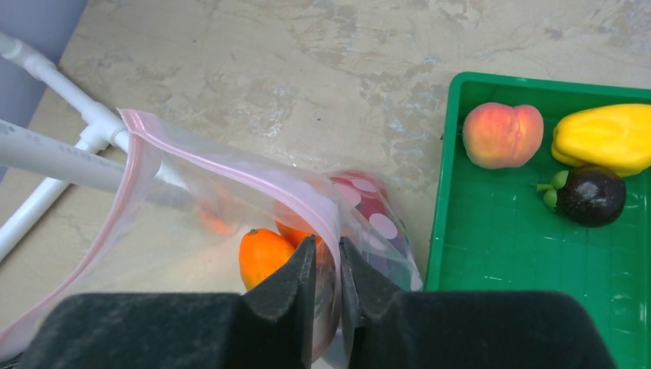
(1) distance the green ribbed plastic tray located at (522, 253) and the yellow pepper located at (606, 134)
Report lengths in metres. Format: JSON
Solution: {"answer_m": 0.147}
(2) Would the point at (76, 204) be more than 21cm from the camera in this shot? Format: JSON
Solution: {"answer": true}
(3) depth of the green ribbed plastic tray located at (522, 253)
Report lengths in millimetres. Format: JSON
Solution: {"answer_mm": 371}
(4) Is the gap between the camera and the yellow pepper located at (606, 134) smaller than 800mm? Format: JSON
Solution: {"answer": true}
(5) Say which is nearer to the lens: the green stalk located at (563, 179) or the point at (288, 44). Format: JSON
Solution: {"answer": "green stalk located at (563, 179)"}
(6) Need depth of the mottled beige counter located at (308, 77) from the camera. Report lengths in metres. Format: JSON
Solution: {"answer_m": 0.456}
